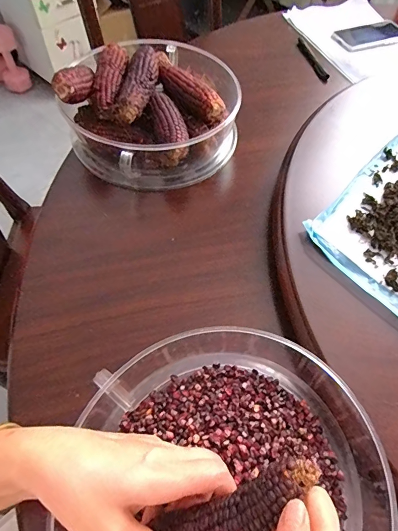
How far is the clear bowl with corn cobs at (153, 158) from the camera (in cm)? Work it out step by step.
Opposite edges: (56, 100), (241, 100)
True span ~ 26.5 cm
Apparent span = 241 - 56 = 185 px
Focal length ~ 370 px
Distance from the camera = focal length * true span / apparent span = 370 * 26.5 / 185 = 53.0 cm
